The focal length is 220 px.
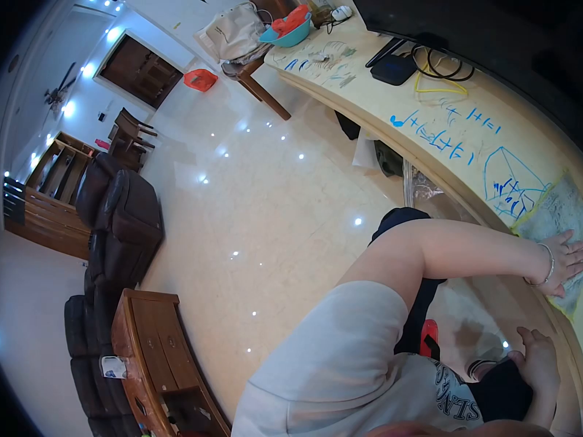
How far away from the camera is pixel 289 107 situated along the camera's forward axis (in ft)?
4.371

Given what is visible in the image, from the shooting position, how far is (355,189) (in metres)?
0.918

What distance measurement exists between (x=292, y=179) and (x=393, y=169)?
51.4cm

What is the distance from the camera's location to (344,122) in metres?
1.030

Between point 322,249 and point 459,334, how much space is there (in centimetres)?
66.2

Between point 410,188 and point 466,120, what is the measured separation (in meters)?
0.439

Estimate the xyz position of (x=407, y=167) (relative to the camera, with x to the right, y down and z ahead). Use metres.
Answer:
(0.413, -0.187, 0.712)

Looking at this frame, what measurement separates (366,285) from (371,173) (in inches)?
31.06

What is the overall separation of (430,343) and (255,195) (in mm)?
1102

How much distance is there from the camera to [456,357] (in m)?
0.500

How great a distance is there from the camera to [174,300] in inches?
54.96

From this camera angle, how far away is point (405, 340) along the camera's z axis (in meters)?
0.294

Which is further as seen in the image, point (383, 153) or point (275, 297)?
point (275, 297)

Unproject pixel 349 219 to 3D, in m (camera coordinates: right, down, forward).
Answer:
(0.237, 0.004, 0.897)

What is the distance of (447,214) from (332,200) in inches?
19.24

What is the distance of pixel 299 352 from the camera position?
15.3 centimetres

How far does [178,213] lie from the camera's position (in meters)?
1.755

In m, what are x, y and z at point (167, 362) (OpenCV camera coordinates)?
(-0.742, 0.820, 0.953)

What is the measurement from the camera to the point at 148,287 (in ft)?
5.685
